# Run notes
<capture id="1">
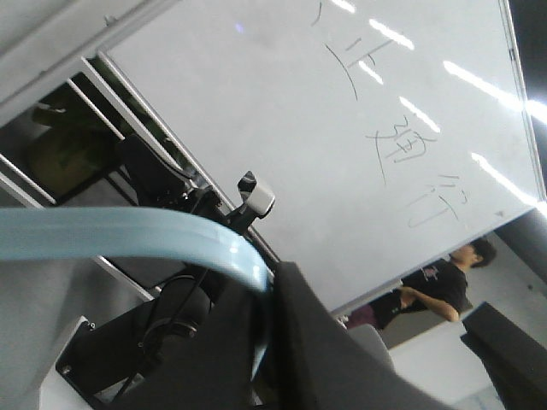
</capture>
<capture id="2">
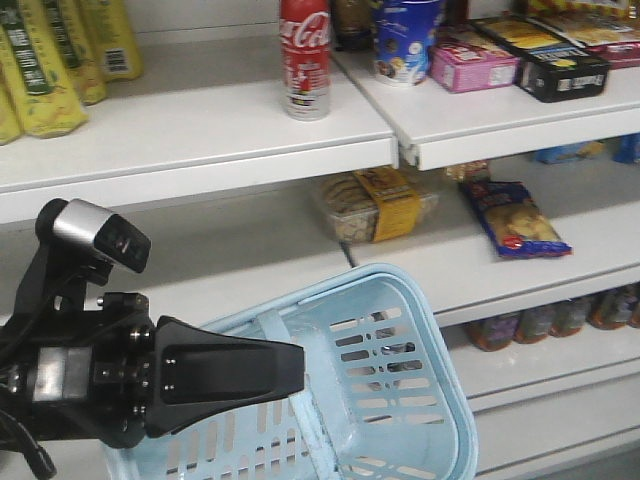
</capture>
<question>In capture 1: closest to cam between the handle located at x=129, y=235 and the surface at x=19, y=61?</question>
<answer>the handle located at x=129, y=235</answer>
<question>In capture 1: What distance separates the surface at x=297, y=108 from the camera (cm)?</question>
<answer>approximately 109.3 centimeters</answer>
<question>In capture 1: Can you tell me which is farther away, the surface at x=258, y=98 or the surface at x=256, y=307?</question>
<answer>the surface at x=258, y=98</answer>
